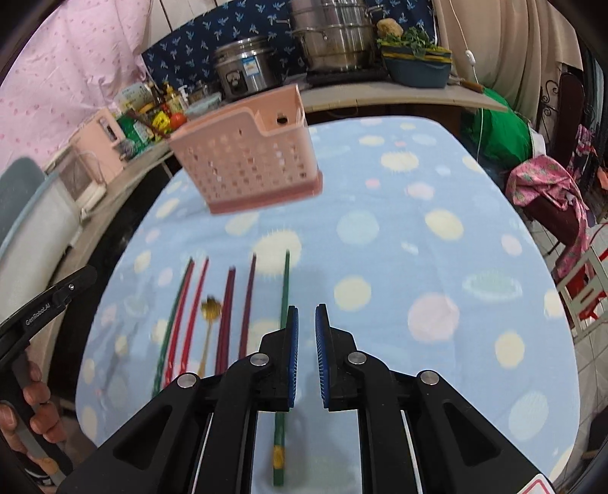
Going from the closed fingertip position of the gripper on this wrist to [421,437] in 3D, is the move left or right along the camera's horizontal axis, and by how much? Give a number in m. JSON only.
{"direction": "right", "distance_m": 0.033}

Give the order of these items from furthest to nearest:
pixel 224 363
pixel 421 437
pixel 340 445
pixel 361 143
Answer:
pixel 361 143 → pixel 224 363 → pixel 340 445 → pixel 421 437

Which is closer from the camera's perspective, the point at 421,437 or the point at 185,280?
the point at 421,437

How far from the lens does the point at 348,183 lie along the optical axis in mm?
320

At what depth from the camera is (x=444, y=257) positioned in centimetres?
21.3

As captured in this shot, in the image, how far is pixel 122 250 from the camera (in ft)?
1.785

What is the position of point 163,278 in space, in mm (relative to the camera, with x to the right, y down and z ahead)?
(-210, 34, 301)

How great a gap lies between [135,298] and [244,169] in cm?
25.6

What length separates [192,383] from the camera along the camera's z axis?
62mm

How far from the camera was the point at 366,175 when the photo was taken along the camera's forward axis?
12.70 inches

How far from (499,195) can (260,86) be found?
85.8 cm

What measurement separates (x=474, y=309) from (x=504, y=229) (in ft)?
0.414

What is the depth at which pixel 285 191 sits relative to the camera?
31.9 centimetres

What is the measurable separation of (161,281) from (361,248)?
280 millimetres

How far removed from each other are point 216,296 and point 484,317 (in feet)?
0.925

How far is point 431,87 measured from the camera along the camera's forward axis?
51.2 centimetres

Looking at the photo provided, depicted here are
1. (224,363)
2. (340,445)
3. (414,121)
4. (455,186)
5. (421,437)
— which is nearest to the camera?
(421,437)

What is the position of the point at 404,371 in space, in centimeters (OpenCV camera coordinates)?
(8.0, 9.3, 16.2)

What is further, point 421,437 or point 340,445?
point 340,445

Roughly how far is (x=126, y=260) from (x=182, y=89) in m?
1.017

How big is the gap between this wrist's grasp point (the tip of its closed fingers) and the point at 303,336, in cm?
8.4

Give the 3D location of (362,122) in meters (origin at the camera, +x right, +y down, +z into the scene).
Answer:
(0.127, -0.296, 0.456)

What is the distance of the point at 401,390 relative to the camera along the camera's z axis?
66 millimetres

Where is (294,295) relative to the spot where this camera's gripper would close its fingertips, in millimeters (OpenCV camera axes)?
(-12, 3, 105)

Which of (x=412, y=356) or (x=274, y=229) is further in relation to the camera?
(x=274, y=229)

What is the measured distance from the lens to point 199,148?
0.863 ft

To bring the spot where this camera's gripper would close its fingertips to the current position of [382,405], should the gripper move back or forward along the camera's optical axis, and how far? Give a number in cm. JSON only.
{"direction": "back", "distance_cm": 7.5}
